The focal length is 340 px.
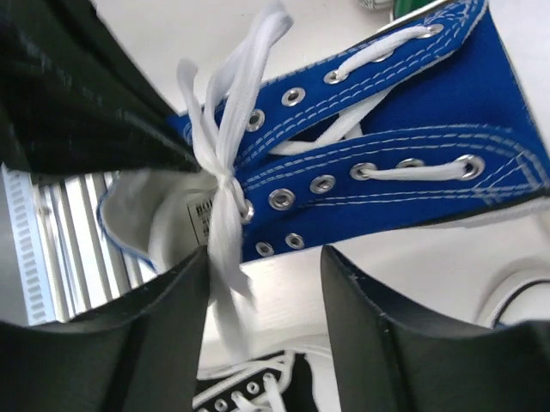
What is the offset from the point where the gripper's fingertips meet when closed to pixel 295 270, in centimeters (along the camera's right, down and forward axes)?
(2.5, 4.5, 20.6)

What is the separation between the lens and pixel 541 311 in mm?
269

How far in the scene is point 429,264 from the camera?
328 millimetres

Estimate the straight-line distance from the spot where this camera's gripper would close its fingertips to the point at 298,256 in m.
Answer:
0.212

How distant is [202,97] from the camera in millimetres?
407

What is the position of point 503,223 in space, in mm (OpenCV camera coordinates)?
(217, 14, 317)

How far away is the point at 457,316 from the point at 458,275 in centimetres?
3.9

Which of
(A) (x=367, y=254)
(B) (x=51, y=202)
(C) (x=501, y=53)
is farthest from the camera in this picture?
(B) (x=51, y=202)

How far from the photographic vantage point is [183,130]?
16.2cm

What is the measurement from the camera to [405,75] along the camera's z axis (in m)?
0.122

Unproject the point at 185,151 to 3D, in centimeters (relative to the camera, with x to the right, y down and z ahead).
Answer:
(-4.4, -2.8, 16.5)

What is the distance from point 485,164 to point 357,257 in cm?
23.2

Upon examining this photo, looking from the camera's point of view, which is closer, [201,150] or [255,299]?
[201,150]

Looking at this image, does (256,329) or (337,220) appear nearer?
(337,220)

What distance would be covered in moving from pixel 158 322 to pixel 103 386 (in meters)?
0.022

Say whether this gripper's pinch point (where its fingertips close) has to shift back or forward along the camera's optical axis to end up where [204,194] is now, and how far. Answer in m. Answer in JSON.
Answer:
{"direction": "forward", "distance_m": 0.034}

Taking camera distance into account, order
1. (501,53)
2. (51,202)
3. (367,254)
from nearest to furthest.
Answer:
1. (501,53)
2. (367,254)
3. (51,202)

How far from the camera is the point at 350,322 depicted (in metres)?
0.100

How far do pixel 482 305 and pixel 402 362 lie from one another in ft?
1.023

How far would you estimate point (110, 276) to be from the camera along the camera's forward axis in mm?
400

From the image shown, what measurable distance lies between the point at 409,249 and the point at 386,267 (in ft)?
0.095

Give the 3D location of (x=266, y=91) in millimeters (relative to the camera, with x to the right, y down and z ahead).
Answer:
(-3, -47, 134)

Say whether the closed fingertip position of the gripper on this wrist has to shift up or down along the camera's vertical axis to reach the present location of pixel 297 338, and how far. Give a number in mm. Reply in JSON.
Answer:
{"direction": "down", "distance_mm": 109}

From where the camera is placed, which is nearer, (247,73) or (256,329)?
(247,73)

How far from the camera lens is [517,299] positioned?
0.910 feet

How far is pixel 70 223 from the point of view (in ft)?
1.382

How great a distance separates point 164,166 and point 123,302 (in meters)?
0.099
